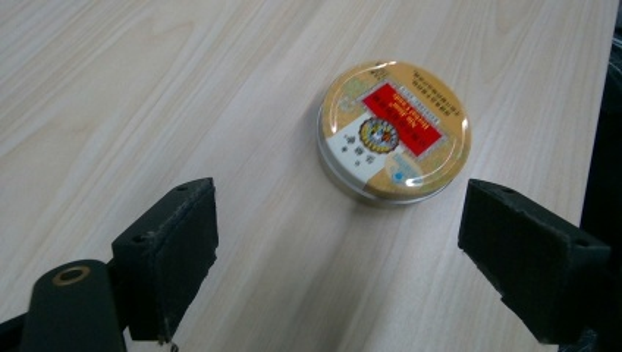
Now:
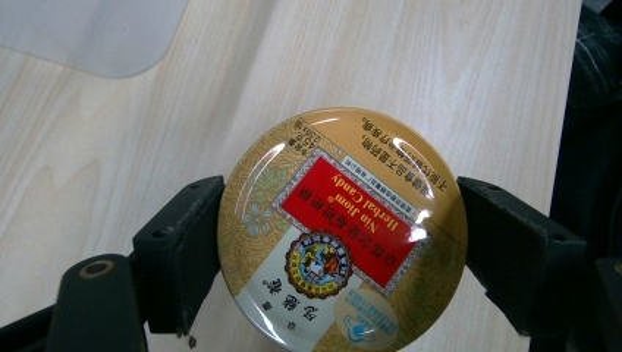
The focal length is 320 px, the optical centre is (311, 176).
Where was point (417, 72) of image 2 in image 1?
[472, 21]
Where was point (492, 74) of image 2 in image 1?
[538, 36]
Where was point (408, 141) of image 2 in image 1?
moved
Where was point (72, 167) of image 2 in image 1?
[169, 23]
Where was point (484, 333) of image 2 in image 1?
hidden
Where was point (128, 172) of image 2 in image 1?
[214, 36]
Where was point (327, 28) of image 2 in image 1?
out of view
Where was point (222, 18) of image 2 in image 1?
out of view
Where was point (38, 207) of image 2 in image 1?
[132, 44]
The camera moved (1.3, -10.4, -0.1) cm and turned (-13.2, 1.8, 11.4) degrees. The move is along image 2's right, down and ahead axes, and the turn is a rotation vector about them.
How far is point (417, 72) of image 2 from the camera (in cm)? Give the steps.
In image 1: (472, 21)
Lens distortion: small
Without the rotation = (472, 21) rotated by (13.2, -1.8, -11.4) degrees = (439, -115)
Disparity in y = -115 - 72 = -187 px
Pixels from centre = -115 - 176 = -291 px
Depth = (focal length × move down - pixels from centre × move ahead) / disparity = (320 × (-10.4) - (-291) × (-0.1)) / (-187) = (-3328 - 29.1) / (-187) = -3357.1 / (-187) = 18.0 cm
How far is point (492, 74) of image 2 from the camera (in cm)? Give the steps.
In image 1: (538, 36)
Lens distortion: small
Without the rotation = (538, 36) rotated by (13.2, -1.8, -11.4) degrees = (514, -109)
Disparity in y = -109 - 74 = -183 px
Pixels from centre = -109 - 176 = -285 px
Depth = (focal length × move down - pixels from centre × move ahead) / disparity = (320 × (-10.4) - (-285) × (-0.1)) / (-183) = (-3328 - 28.5) / (-183) = -3356.5 / (-183) = 18.3 cm
